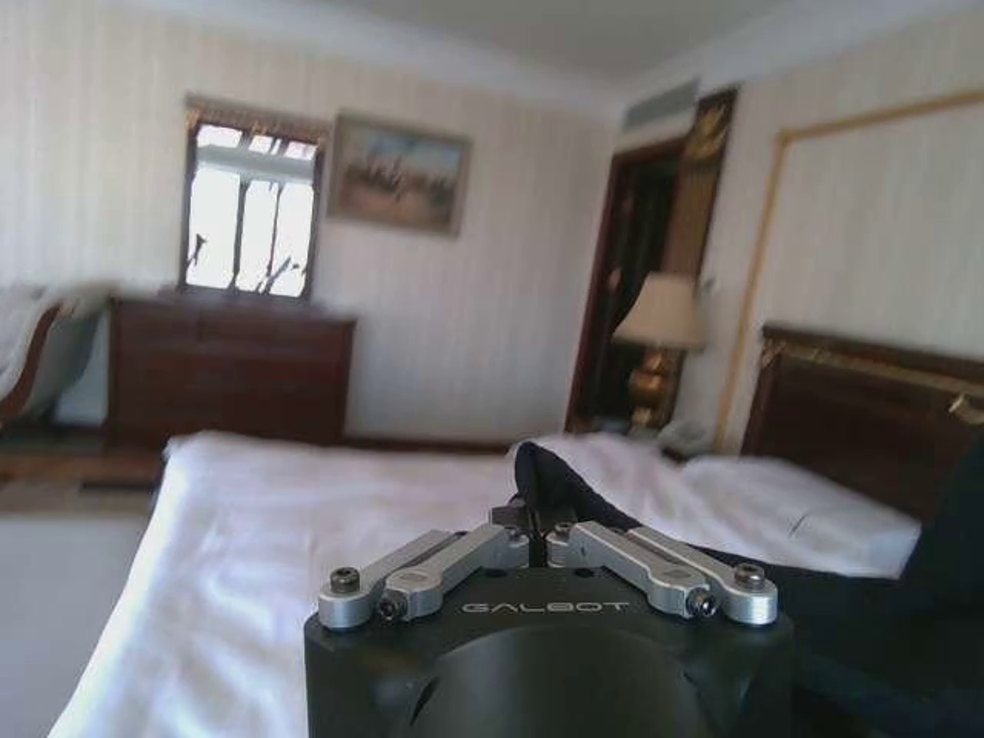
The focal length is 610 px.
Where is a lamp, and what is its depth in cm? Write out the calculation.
Position in the image: (661, 322)
Edges: (631, 394), (689, 278)
Apparent span = √((689 - 631)² + (394 - 278)²) = 130 px
True span ≈ 59.7 cm
Distance from the camera = focal length × true span / apparent span = 610 × 59.7 / 130 = 280.1 cm
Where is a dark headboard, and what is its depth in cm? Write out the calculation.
Position in the image: (880, 418)
Edges: (853, 487), (878, 345)
Apparent span = √((878 - 853)² + (487 - 345)²) = 144 px
True span ≈ 48.8 cm
Distance from the camera = focal length × true span / apparent span = 610 × 48.8 / 144 = 206.7 cm
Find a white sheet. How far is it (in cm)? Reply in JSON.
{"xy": [196, 657], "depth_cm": 87.6}
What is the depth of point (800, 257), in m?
2.408
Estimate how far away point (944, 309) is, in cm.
186.0
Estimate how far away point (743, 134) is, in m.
2.782
